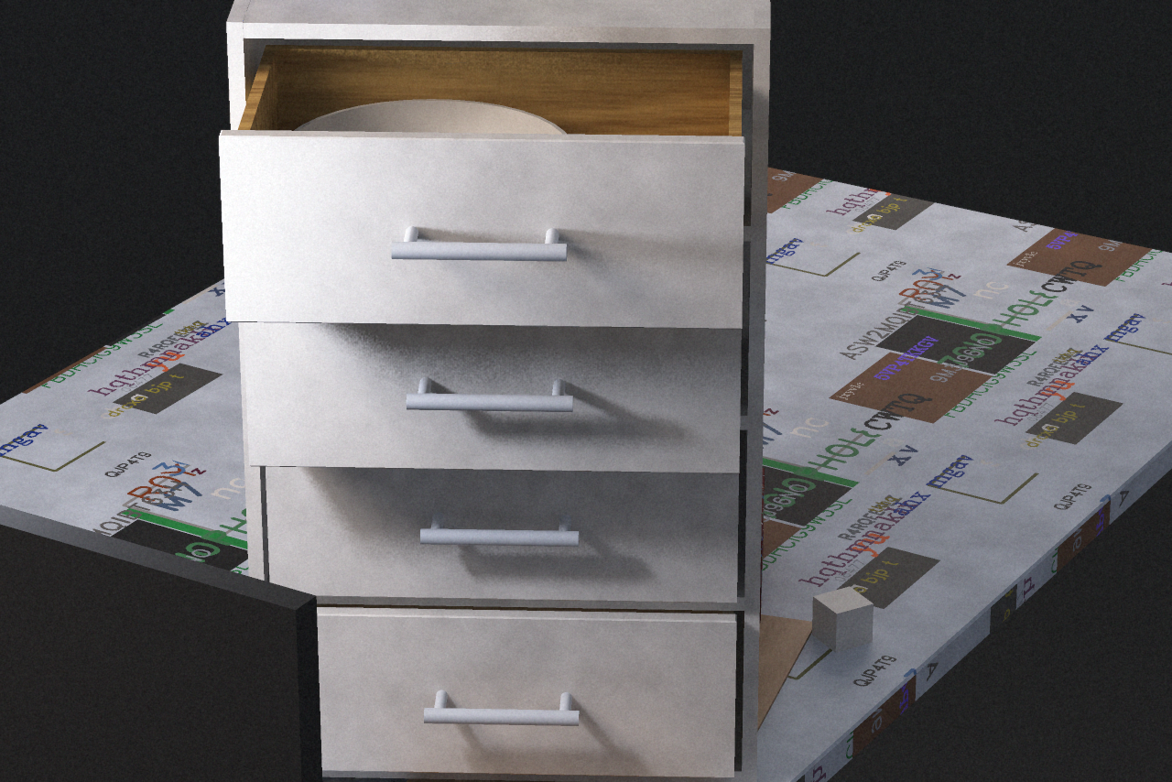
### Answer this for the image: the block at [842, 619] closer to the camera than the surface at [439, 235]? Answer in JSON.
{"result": false}

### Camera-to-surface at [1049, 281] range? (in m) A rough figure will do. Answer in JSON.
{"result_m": 3.7}

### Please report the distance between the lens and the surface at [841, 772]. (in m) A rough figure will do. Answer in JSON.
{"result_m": 4.6}

